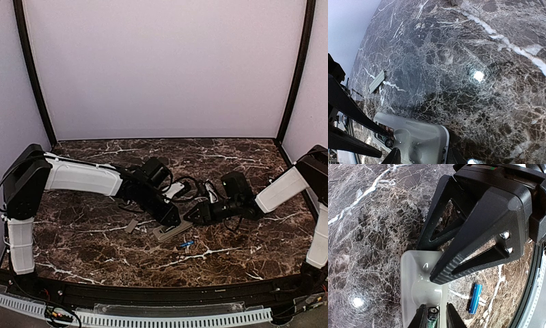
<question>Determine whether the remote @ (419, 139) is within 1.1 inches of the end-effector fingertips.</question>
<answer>yes</answer>
